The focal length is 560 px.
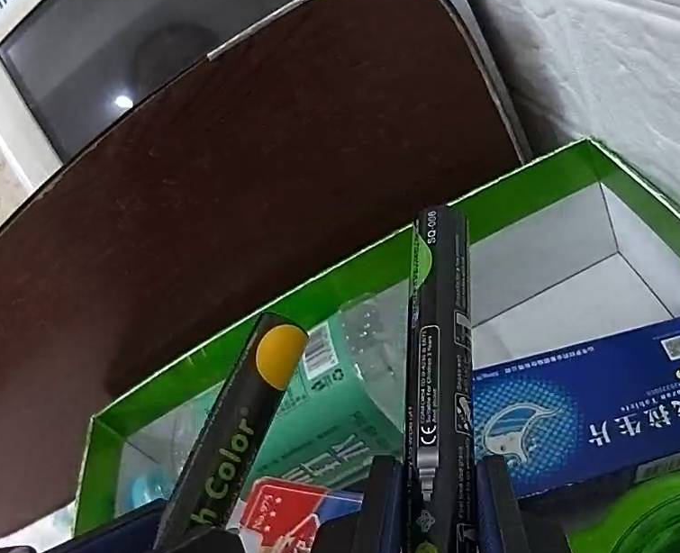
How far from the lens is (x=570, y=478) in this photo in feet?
0.49

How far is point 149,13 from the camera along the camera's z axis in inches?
8.91

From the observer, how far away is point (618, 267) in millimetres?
233

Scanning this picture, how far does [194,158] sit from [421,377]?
14.1 centimetres

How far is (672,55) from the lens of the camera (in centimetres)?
11.8

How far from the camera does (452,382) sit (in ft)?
0.39

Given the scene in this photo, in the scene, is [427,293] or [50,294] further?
[50,294]

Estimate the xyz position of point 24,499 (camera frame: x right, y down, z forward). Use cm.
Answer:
(-21.9, 13.9, 30.8)

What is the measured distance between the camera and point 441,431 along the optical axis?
0.11m

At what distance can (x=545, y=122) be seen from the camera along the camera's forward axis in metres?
0.25

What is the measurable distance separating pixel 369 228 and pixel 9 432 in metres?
0.24

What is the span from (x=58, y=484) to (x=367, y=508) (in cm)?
29.2

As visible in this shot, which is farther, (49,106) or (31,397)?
(31,397)

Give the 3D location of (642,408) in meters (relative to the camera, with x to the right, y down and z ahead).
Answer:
(0.097, 0.042, 0.157)

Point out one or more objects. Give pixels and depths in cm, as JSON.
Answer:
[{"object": "black marker", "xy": [439, 399], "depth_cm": 11.7}]

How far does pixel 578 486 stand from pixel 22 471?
12.53 inches

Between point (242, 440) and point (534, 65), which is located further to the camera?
point (534, 65)

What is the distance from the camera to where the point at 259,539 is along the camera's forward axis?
6.08 inches
